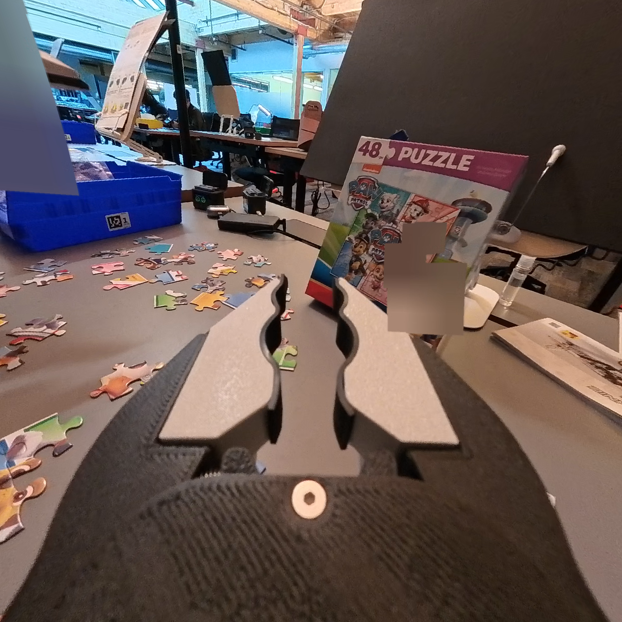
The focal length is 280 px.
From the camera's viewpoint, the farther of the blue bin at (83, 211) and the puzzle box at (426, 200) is the blue bin.
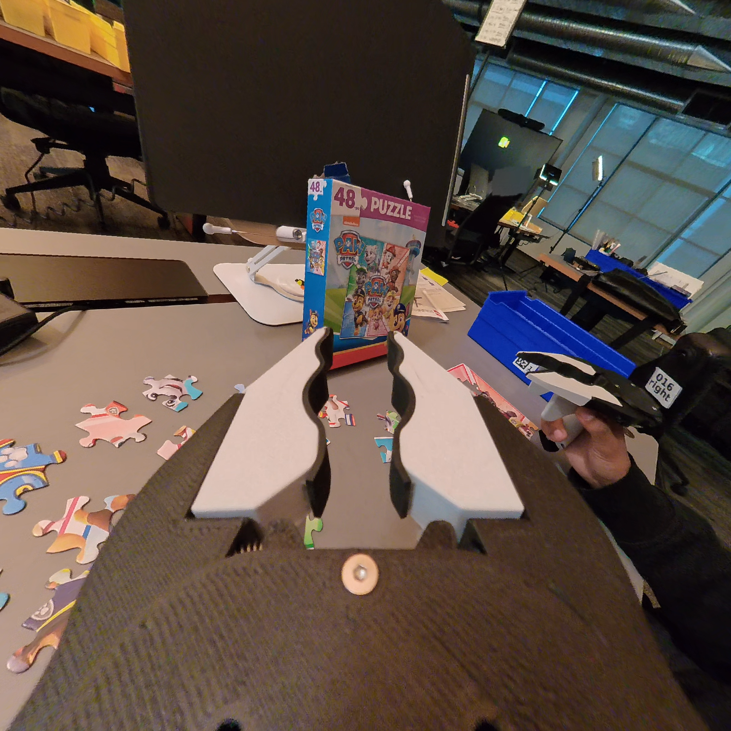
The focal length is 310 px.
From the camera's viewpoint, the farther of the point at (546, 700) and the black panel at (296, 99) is the black panel at (296, 99).
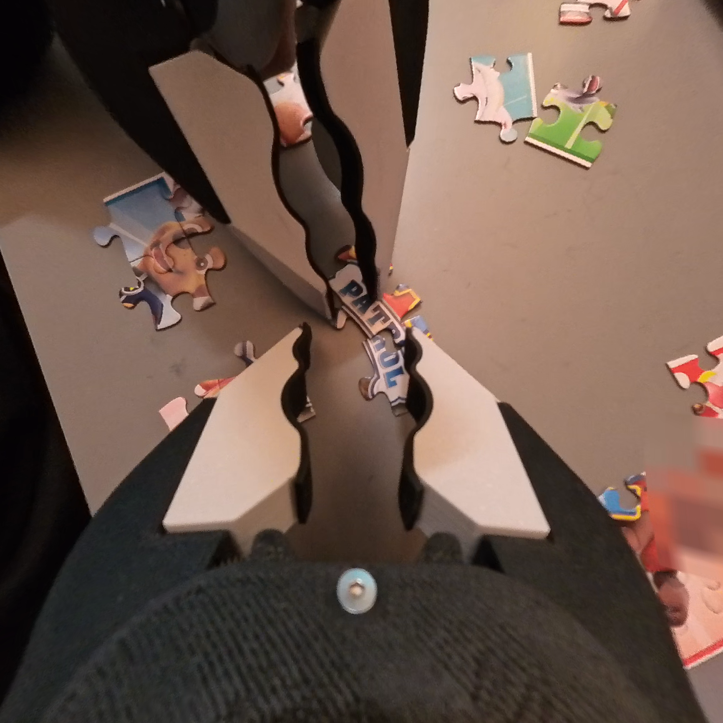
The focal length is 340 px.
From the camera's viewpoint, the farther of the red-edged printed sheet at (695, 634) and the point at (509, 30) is the point at (509, 30).
